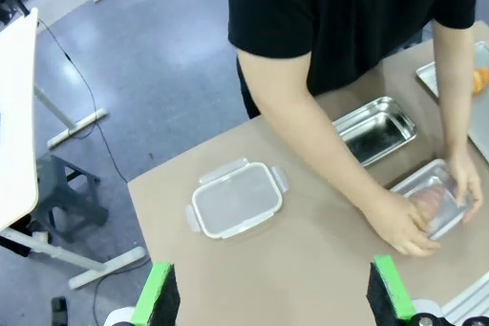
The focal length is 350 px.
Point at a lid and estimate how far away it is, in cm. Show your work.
Location: (239, 196)
Opposite edges: (196, 218), (283, 174)
Size in pixels = √((283 − 196)² + (218 − 174)²) = 97 px
True size ≈ 21.7 cm
Depth = focal length × true size ÷ size in pixels = 350 × 21.7 ÷ 97 = 78.3 cm
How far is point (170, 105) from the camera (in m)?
2.018
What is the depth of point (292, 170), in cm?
78.2
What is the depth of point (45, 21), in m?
2.725
